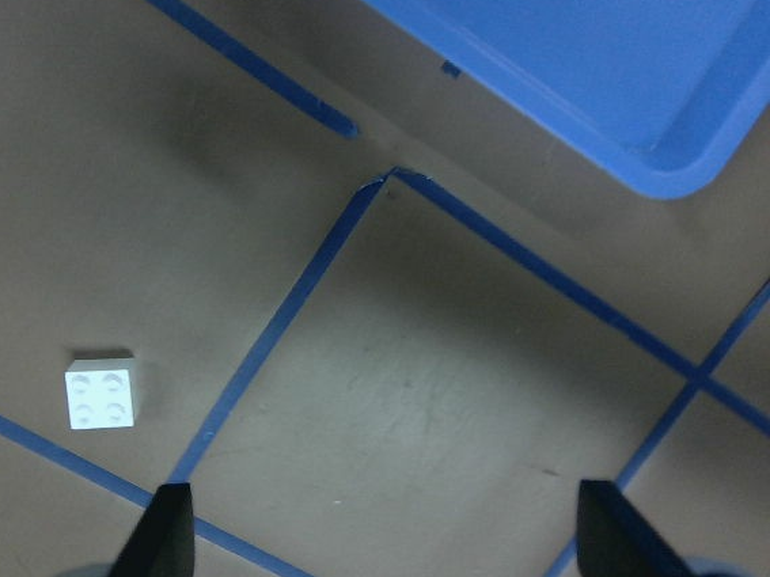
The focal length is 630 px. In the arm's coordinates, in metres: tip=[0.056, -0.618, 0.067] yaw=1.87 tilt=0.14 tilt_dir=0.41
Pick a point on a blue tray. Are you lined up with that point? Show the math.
Blue tray: at (629, 44)
Spot straight below the gripper: (357, 296)
Error right in the image ≈ 0.135 m
Error up in the image ≈ 0.125 m
Image right, in the arm's axes = (cos(yaw), sin(yaw)) = (cos(1.87), sin(1.87)) = (-0.295, 0.956)
Image up, in the arm's axes = (-sin(yaw), cos(yaw)) = (-0.956, -0.295)
Move = error right × image right + error up × image up = 0.135 × (-0.295, 0.956) + 0.125 × (-0.956, -0.295) = (-0.159, 0.092) m
Goal = tip + move = (0.056, -0.618) + (-0.159, 0.092) = (-0.103, -0.526) m
Distance to move = √((-0.159)² + 0.092²) = 0.184 m
Lined up (within 0.02 m)? 0.184 ≥ 0.02, so no
